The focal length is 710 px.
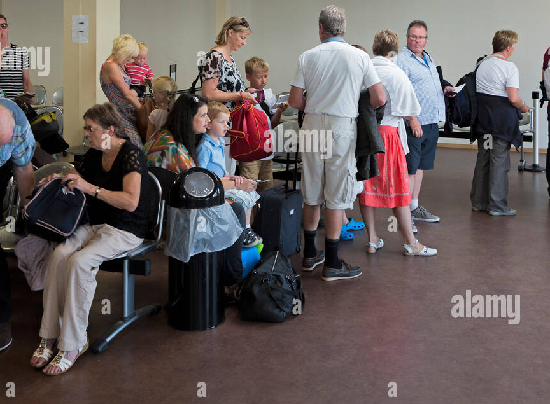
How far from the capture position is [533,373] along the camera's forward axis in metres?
3.25

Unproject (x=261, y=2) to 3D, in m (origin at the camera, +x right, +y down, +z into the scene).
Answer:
(-0.25, -3.77, 13.22)

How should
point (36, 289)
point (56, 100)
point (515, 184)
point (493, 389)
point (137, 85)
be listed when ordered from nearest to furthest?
point (493, 389)
point (36, 289)
point (137, 85)
point (515, 184)
point (56, 100)

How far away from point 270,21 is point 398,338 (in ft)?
34.0

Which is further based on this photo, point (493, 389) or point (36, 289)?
point (36, 289)

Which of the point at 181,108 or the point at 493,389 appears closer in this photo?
the point at 493,389

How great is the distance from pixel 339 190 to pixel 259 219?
655 mm

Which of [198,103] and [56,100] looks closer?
[198,103]

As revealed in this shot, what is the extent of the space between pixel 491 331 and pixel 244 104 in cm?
221

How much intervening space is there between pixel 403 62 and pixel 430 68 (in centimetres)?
27

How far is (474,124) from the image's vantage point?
654cm

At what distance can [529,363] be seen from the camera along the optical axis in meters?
3.36

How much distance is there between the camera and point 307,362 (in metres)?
3.41

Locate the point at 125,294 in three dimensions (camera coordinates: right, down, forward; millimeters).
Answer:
(-784, 484, 3763)

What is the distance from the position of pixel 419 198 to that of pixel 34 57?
1124 cm

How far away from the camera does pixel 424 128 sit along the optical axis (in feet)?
19.7

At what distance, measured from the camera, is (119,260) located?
359cm

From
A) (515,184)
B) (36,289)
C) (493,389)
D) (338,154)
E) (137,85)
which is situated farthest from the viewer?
(515,184)

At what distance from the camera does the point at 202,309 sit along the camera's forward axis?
380 cm

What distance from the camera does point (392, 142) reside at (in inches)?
196

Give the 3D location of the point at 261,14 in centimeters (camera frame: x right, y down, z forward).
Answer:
(-26, -356, 1326)

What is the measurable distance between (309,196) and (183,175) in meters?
1.13

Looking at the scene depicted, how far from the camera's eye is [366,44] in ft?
41.1
